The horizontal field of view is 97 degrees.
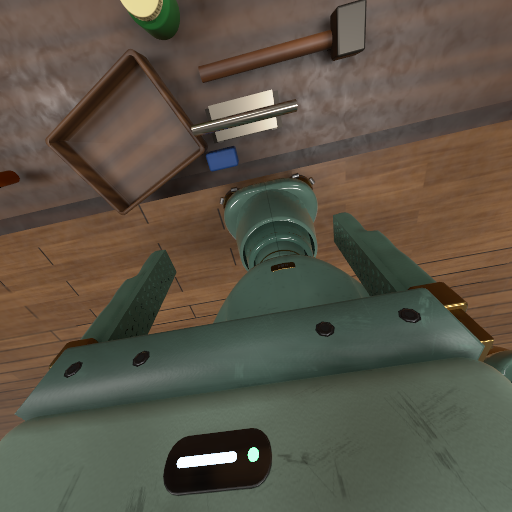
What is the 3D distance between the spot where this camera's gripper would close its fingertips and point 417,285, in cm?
9.7

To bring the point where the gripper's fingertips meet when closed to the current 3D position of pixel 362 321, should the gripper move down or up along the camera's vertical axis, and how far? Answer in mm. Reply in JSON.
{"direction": "down", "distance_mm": 24}

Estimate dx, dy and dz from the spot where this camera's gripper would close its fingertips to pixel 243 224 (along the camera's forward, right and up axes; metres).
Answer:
(0.770, -0.047, 0.121)

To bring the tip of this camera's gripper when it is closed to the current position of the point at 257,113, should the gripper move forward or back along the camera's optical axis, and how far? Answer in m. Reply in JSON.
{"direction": "forward", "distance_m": 0.223}

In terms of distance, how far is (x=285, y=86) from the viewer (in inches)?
16.66

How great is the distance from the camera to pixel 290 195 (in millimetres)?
1011

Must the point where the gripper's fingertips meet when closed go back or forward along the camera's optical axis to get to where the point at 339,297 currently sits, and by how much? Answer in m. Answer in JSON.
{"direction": "forward", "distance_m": 0.298}

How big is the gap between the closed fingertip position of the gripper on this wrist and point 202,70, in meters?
0.402

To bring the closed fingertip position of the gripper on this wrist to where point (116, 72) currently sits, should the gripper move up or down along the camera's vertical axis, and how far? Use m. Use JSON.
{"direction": "up", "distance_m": 0.294}

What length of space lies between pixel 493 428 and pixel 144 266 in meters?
0.147

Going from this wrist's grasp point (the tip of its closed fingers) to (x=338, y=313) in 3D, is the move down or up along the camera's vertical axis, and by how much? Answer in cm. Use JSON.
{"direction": "down", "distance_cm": 2.3}

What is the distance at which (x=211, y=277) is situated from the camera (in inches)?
63.81

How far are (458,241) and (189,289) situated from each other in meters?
1.883

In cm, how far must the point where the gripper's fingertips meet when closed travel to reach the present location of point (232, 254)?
138.0

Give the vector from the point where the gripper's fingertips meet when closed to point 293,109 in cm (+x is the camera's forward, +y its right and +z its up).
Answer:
(22.2, 6.6, 23.5)

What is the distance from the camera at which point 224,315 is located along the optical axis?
0.499 meters

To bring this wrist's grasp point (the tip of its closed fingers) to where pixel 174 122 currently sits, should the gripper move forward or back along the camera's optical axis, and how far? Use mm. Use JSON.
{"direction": "forward", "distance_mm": 290}

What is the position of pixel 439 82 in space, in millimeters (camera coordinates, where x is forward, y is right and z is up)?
(426, 345, 326)

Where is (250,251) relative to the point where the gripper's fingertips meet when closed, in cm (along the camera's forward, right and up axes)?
(67.4, -1.6, 0.9)

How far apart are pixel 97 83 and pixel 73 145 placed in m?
0.149
